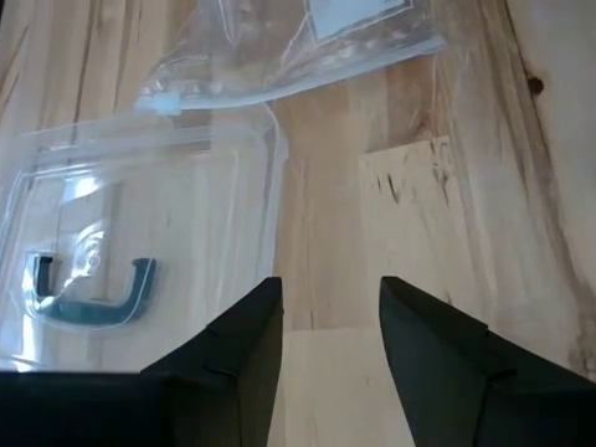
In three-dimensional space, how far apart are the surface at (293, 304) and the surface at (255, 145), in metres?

0.094 m

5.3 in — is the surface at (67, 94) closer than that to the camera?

no

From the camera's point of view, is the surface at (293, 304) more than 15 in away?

no

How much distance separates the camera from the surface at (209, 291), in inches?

8.5 in

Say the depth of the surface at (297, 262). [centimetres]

20.1 cm

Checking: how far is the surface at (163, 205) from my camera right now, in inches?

9.8 in

